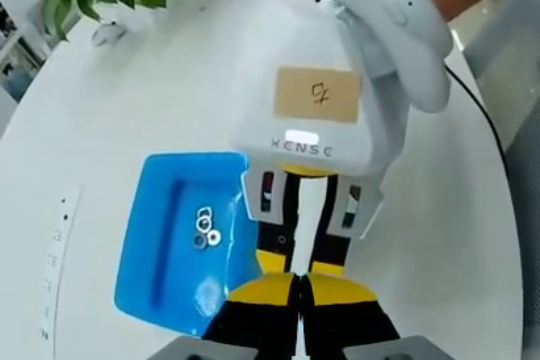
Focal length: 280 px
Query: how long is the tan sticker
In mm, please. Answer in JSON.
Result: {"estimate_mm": 25}
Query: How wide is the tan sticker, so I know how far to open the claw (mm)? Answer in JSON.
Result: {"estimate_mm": 15}
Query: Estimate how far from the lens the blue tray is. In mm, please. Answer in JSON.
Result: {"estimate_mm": 240}
